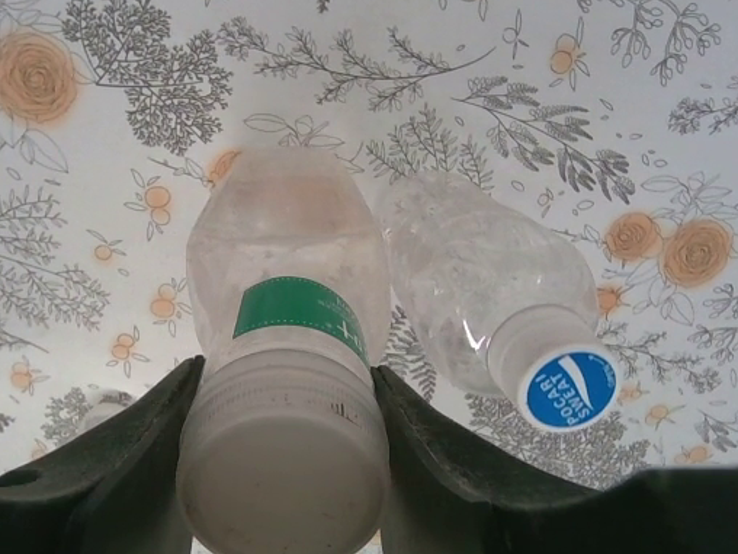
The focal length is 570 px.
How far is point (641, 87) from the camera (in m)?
0.282
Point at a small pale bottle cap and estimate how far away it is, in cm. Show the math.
Pixel: (549, 365)
Opposite edges: (511, 317), (597, 418)
Span in the image = √((597 − 511)² + (418 − 317)²) = 133 px
Physical span ≈ 3.6 cm
Depth = focal length × physical span / span in the image = 570 × 3.6 / 133 = 15.4 cm
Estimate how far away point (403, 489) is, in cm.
9.8
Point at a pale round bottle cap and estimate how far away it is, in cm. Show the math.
Pixel: (282, 467)
Opposite edges: (179, 462), (387, 462)
Span in the image = 387 − 179 = 208 px
Physical span ≈ 3.8 cm
Depth = focal length × physical span / span in the image = 570 × 3.8 / 208 = 10.4 cm
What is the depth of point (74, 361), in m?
0.324
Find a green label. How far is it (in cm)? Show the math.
Pixel: (301, 301)
Opposite edges: (241, 302), (359, 326)
Span in the image = √((359 − 241)² + (326 − 302)²) = 120 px
Physical span ≈ 3.2 cm
Depth = focal length × physical span / span in the image = 570 × 3.2 / 120 = 15.2 cm
